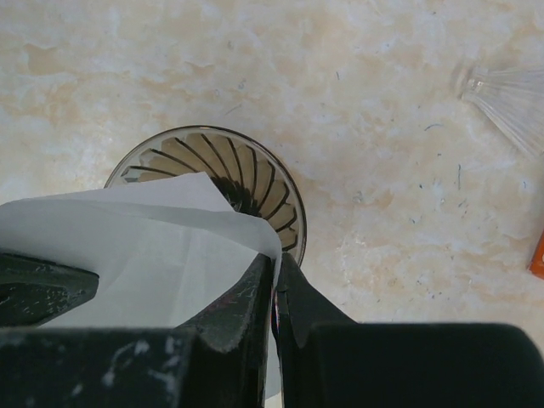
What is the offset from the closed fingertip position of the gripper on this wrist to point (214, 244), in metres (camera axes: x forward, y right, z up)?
(0.009, -0.025, 0.004)

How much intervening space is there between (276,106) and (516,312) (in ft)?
1.025

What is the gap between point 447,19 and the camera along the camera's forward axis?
0.346 m

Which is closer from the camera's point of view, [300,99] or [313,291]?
[313,291]

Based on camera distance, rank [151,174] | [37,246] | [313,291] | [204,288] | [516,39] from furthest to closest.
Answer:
[516,39] → [151,174] → [204,288] → [37,246] → [313,291]

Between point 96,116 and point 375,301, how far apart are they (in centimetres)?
32.1

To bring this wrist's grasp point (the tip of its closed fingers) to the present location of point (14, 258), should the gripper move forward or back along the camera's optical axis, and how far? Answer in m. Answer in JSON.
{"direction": "back", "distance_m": 0.037}

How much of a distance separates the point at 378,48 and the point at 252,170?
0.734 feet

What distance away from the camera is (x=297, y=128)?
35.1cm

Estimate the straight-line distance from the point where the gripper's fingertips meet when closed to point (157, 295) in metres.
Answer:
0.057

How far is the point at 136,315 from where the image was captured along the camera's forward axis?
0.532 feet

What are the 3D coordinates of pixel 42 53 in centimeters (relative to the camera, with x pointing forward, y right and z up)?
(35.1, -21.6, 14.2)

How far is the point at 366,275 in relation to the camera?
35.5 centimetres

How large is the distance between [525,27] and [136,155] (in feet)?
1.247

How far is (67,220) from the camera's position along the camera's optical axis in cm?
12.3

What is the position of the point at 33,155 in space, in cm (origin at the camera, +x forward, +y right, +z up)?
(35.4, -22.7, 4.6)

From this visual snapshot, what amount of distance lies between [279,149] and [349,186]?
3.02 inches

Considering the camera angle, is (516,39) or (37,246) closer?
(37,246)

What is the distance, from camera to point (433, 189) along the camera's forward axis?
35.1 centimetres

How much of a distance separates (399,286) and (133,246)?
282 millimetres

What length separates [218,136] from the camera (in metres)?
0.193

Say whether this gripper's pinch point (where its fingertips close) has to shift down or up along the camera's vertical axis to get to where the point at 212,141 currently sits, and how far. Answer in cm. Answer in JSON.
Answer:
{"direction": "up", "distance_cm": 5.4}

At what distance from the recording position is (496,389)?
0.030m

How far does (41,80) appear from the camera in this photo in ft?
1.154

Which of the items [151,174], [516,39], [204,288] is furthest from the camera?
[516,39]

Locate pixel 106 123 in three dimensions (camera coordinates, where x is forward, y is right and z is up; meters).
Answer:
(0.353, -0.157, 0.076)

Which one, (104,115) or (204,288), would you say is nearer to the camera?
(204,288)
